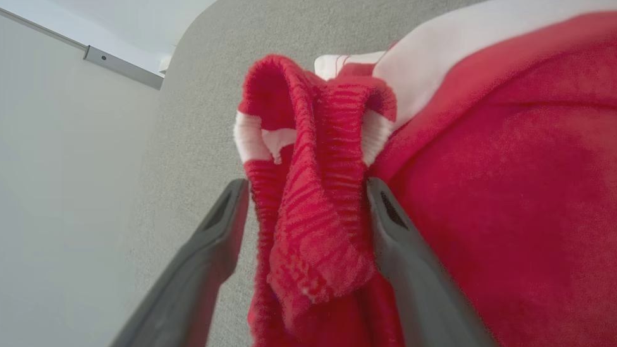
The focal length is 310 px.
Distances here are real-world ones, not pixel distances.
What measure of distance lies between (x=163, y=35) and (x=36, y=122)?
0.334 metres

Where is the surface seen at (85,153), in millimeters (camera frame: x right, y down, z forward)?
(-487, -43, 686)

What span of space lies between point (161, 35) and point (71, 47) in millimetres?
329

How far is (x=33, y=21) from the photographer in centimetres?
68.4

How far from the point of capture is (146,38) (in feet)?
2.123

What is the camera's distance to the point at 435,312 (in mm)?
64

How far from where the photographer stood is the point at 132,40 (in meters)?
0.673

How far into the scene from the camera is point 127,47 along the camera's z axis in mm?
707

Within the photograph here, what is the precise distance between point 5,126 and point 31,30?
253 mm

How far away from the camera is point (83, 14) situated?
0.622 m

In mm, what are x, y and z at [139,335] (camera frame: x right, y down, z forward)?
(-32, 30, 60)

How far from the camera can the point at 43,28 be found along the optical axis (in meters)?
0.701

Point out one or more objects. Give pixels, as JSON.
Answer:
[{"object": "garment", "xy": [317, 206]}]

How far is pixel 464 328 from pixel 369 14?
19.3 cm

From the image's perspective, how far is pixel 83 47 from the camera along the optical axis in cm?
75.8
